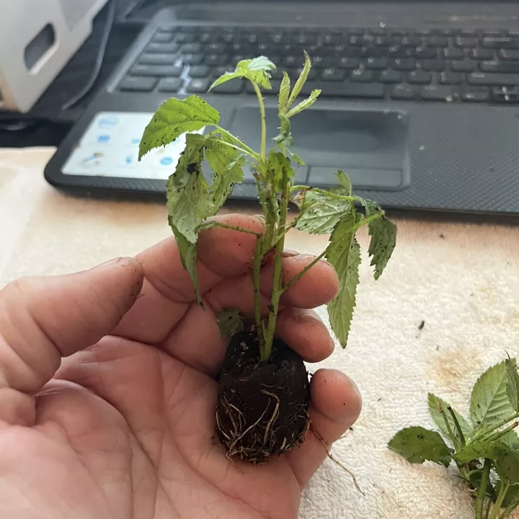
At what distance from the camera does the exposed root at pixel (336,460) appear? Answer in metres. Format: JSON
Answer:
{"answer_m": 0.328}
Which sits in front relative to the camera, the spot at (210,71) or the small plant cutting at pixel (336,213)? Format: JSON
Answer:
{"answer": "small plant cutting at pixel (336,213)"}
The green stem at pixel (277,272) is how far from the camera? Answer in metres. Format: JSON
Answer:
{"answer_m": 0.293}
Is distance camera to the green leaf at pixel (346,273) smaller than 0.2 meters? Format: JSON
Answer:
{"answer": false}
